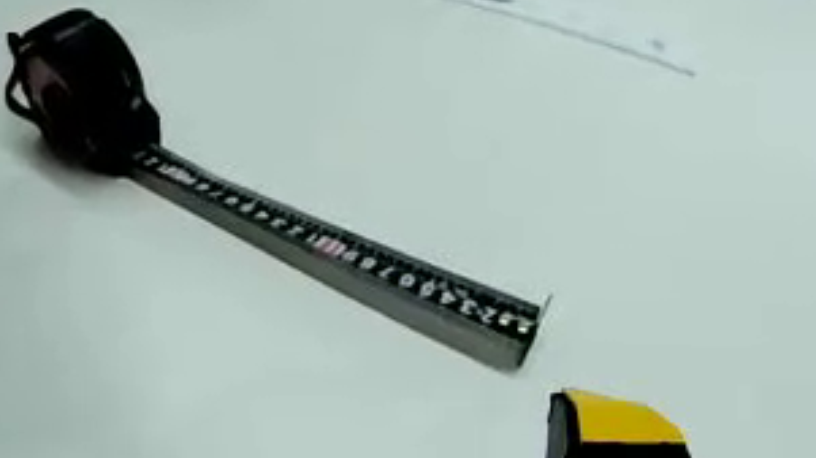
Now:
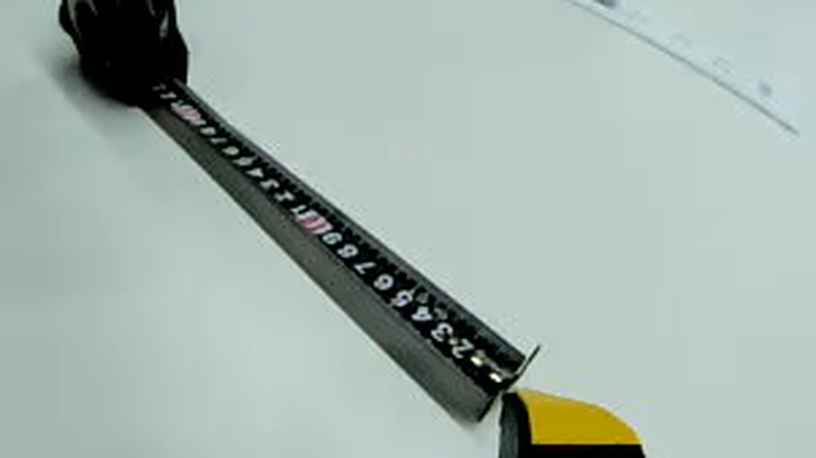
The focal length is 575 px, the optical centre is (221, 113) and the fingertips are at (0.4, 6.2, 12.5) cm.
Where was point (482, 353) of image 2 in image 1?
[506, 314]
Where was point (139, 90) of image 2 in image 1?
[122, 162]
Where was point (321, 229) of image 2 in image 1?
[337, 250]
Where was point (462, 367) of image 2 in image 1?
[494, 328]
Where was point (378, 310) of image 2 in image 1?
[407, 303]
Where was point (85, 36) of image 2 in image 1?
[55, 118]
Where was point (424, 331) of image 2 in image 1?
[454, 310]
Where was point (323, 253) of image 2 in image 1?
[345, 269]
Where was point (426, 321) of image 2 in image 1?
[452, 301]
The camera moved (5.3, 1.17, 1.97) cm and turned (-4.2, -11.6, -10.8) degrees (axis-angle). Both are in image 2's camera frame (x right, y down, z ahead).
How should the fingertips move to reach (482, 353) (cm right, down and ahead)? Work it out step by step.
In image 1: (506, 314)
Lens distortion: noticeable, but triangulation still works here
With the camera's turn undone = (506, 314) rotated by (4.2, 11.6, 10.8) degrees = (612, 355)
Parallax in x = 612 - 482 = 130 px
Pixels from centre = 612 - 221 = 391 px
Depth = (focal length * move right - pixels from centre * move ahead) / parallax = (575 * 5.3 - 391 * 1.97) / 130 = (3047.5 - 770.27) / 130 = 2277.23 / 130 = 17.5 cm
Right of the camera: about 9.2 cm
Down from the camera: about 8.4 cm
Offset = (right, down, depth) - fingertips = (9.2, 8.4, 17.5) - (0.4, 6.2, 12.5) = (8.8, 2.2, 5.0) cm
If I closed now, would that point be between the fingertips? no
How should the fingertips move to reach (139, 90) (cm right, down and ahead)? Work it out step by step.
In image 1: (122, 162)
Lens distortion: small
With the camera's turn undone = (122, 162) rotated by (4.2, 11.6, 10.8) degrees = (236, 111)
Parallax in x = 236 - 139 = 97 px
Pixels from centre = 236 - 221 = 15 px
Depth = (focal length * move right - pixels from centre * move ahead) / parallax = (575 * 5.3 - 15 * 1.97) / 97 = (3047.5 - 29.55) / 97 = 3017.95 / 97 = 31.1 cm
Right of the camera = (x - centre x) * depth / focal length = (139 - 221) * 31.1 / 575 = -4.4 cm
Down from the camera = (y - centre y) * depth / focal length = (90 - 113) * 31.1 / 575 = -1.2 cm
Offset = (right, down, depth) - fingertips = (-4.4, -1.2, 31.1) - (0.4, 6.2, 12.5) = (-4.8, -7.4, 18.6) cm
If I closed now, would that point be between the fingertips? no
